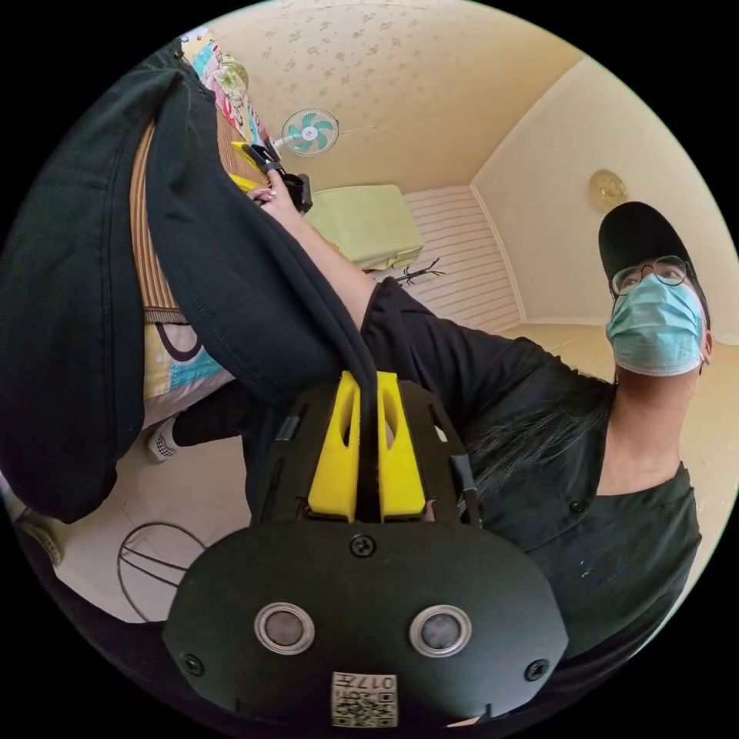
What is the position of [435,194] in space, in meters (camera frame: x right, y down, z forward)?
(0.882, -2.584, 2.333)

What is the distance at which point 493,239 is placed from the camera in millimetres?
2492

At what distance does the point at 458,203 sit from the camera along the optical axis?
236.4 centimetres

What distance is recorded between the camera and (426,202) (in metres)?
2.370

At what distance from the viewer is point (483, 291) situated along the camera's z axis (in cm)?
268.4

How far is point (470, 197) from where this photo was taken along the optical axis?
233.2 cm

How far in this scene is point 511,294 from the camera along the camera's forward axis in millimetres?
2701

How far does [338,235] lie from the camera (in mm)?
2109

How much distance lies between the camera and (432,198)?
2353 mm

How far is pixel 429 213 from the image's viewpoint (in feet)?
7.937
